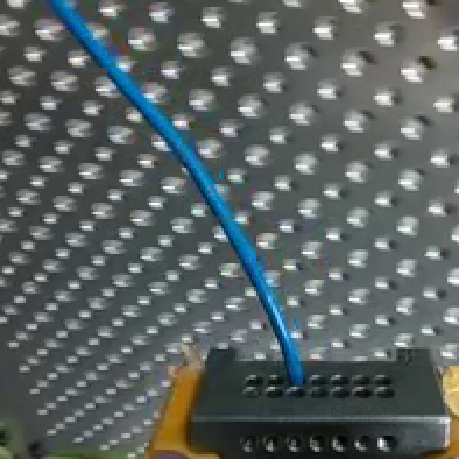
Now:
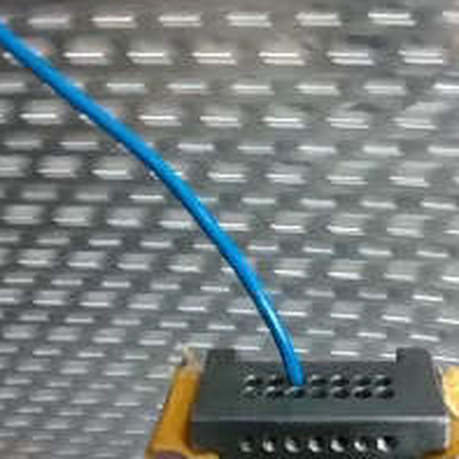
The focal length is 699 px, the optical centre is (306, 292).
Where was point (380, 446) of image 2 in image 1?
moved
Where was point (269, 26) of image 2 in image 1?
out of view
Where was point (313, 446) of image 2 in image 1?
moved
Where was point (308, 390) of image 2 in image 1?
on the gripper
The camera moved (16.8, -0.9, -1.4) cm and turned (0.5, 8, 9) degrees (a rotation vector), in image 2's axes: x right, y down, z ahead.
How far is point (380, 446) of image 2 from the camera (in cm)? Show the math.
Same point in image 1: it moved, so can't triangulate
Depth ~ 11.1 cm
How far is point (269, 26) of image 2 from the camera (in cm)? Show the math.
Same point in image 1: out of view, so can't triangulate
Depth ~ 20.0 cm
